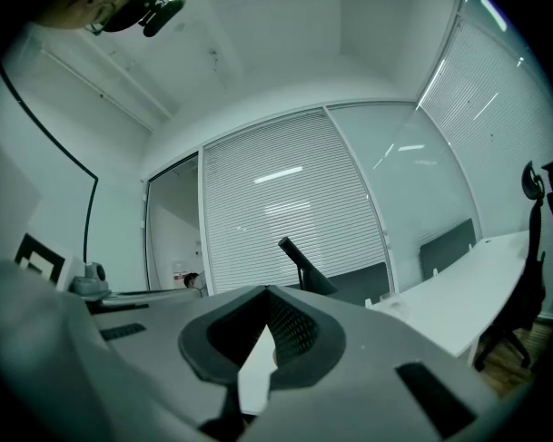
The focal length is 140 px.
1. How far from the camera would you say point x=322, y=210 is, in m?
Around 0.875 m
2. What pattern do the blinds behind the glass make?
Thin horizontal stripes
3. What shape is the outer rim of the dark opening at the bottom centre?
Angular, with several straight sides
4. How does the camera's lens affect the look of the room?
It's a wide fisheye view that bends straight lines and leaves the corners dark.
